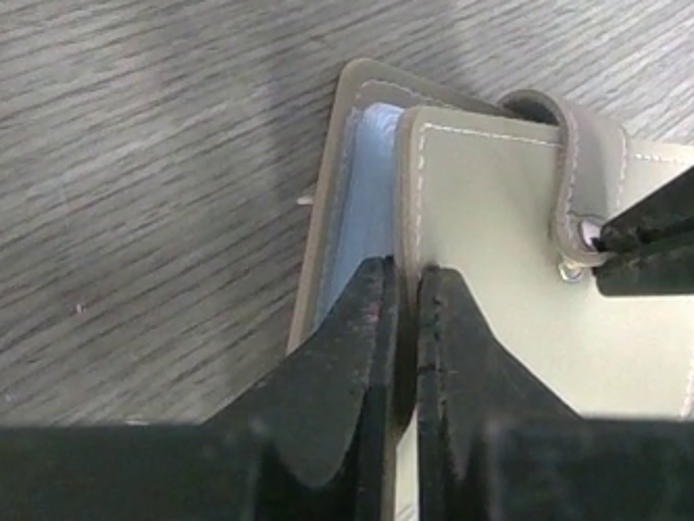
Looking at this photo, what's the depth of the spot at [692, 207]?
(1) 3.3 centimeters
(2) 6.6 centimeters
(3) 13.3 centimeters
3

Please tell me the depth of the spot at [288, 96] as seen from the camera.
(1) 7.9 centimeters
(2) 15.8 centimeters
2

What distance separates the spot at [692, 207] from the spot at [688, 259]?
0.9 centimeters

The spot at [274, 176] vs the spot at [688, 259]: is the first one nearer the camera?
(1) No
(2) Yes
1

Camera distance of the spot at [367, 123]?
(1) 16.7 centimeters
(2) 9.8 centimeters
1

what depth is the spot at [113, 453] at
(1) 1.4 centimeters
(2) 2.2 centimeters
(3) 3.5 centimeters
3

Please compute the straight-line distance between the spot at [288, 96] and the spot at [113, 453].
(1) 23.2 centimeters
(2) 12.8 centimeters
2

